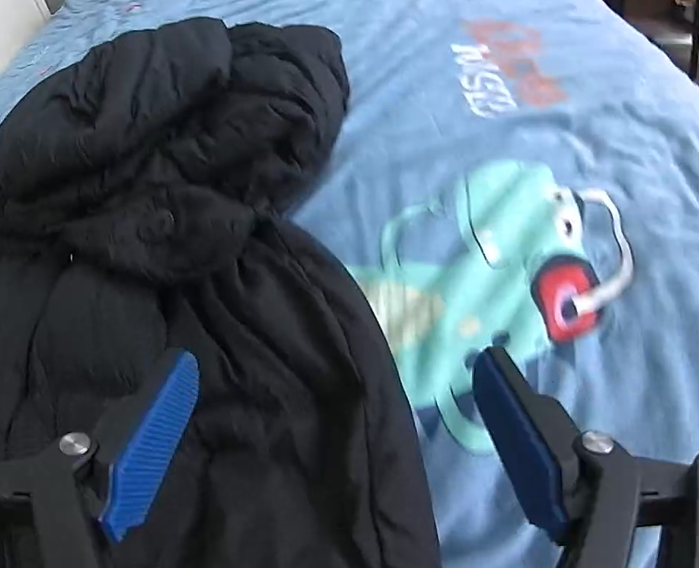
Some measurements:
Out of the spot at (230, 444) and the spot at (597, 158), which is closer in?
(A) the spot at (597, 158)
(B) the spot at (230, 444)
(B)
Which is closer to where the photo was taken from, the spot at (583, 403) or the spot at (503, 51)?
(A) the spot at (583, 403)
(B) the spot at (503, 51)
(A)
Tell me how far it is between the spot at (597, 158) and the spot at (503, 51).
(A) 0.203 m
(B) 0.097 m
(A)
